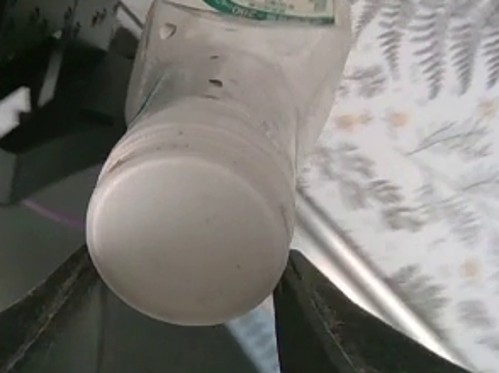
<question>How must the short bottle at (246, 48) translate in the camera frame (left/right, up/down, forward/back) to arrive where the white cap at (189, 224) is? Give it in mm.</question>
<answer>left by 15 mm; down by 43 mm; back by 66 mm</answer>
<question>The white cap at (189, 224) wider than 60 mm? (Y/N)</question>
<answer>N</answer>
